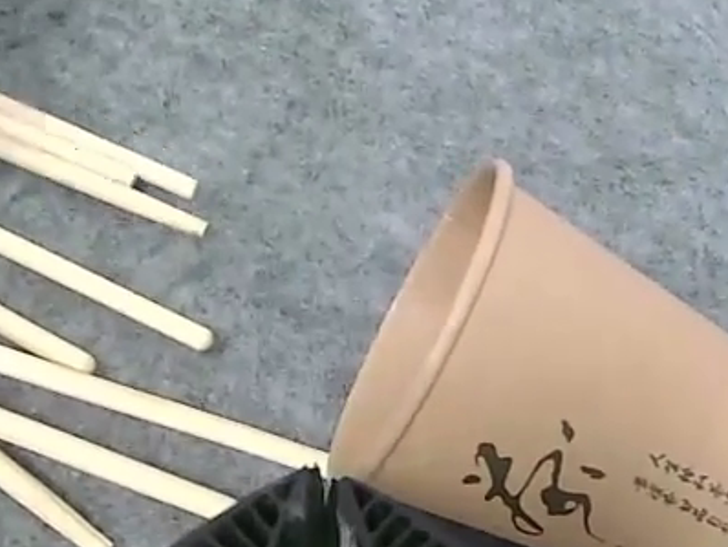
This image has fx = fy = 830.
> The fallen cup at [606, 418] closer than point [337, 182]?
Yes.
> Say how far point [220, 535] is from point [606, 97]. Answer in meters. Digits only.
0.155
> Now find how far point [694, 350] is from the fallen cup at [606, 418]. Answer in meters. Digits only.
0.021
> So is point [573, 255] further from the camera than 0.28 m, would you say?
No.
> What's the distance from my viewpoint to point [694, 350], in meters? Digits only.
0.136
> which of point [286, 205] and point [606, 97] does the camera see from farther away
point [606, 97]
